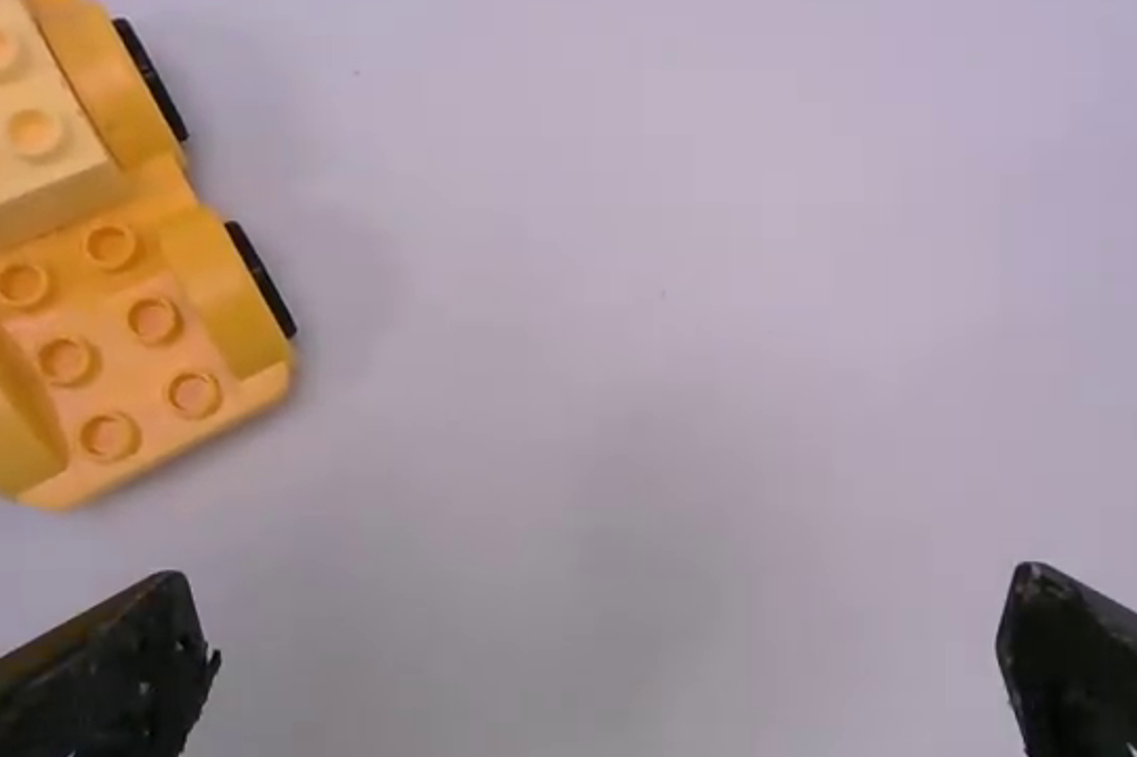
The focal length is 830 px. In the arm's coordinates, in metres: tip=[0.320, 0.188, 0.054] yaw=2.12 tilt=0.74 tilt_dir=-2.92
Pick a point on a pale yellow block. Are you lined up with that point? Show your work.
Pale yellow block: at (3, 116)
Spot straight below the gripper: (489, 569)
Error right in the image: about -0.090 m
Error up in the image: about 0.077 m
Image right, in the arm's axes = (cos(yaw), sin(yaw)) = (cos(2.12), sin(2.12)) = (-0.522, 0.853)
Image up, in the arm's axes = (-sin(yaw), cos(yaw)) = (-0.853, -0.522)
Move = error right * image right + error up * image up = -0.090 * (-0.522, 0.853) + 0.077 * (-0.853, -0.522) = (-0.019, -0.117) m
New position = tip + move = (0.320, 0.188) + (-0.019, -0.117) = (0.301, 0.071) m
Distance to move = sqrt((-0.019)^2 + (-0.117)^2) = 0.119 m
Lined up (within 0.02 m)? 0.119 >= 0.02, so no
